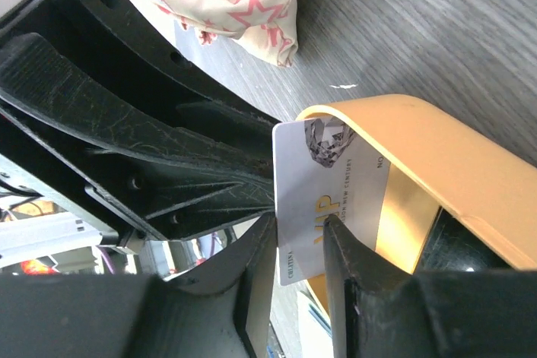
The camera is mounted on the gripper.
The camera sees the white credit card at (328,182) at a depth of 130 mm.
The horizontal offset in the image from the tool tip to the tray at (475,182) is 45 mm to the right.
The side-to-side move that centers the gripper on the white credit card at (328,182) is 12 mm to the right.
